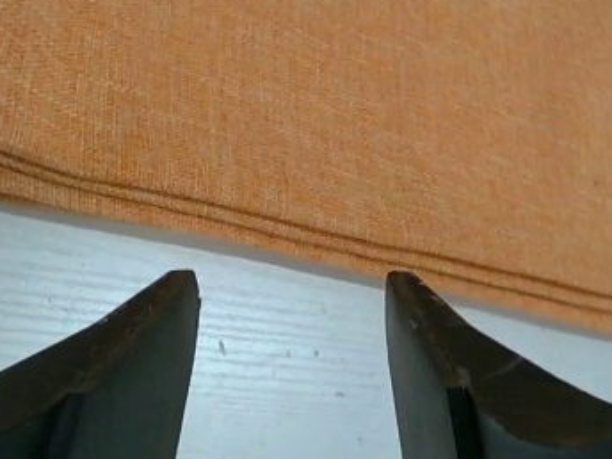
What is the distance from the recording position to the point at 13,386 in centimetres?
8.6

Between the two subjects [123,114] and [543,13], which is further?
[543,13]

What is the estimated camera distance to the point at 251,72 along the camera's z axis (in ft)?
0.99

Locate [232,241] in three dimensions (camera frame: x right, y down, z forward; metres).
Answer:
(-0.029, 0.004, 0.274)

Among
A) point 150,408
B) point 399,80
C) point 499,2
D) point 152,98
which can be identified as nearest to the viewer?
point 150,408

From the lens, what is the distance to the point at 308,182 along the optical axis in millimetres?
292

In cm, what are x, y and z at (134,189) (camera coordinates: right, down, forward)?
(-6.1, -1.4, 25.0)

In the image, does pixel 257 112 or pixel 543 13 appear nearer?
pixel 257 112

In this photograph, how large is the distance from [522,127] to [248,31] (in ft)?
0.58

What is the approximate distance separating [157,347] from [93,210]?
0.14 m

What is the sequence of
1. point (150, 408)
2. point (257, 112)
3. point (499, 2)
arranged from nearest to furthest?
1. point (150, 408)
2. point (257, 112)
3. point (499, 2)

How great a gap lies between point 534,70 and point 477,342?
35.6 cm

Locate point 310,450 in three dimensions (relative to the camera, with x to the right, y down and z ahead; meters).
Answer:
(0.002, 0.088, 0.278)

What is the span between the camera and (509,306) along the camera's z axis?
1.152 feet

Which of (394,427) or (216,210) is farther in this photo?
(394,427)

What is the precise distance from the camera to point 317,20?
335 millimetres

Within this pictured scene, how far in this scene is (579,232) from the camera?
39.0 centimetres

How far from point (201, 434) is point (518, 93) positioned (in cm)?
26.8

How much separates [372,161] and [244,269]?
0.272 ft

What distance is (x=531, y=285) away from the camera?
0.35 m

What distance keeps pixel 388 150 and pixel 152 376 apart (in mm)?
238

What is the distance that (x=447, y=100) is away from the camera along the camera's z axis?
0.37 meters

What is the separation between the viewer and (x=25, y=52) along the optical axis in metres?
0.23
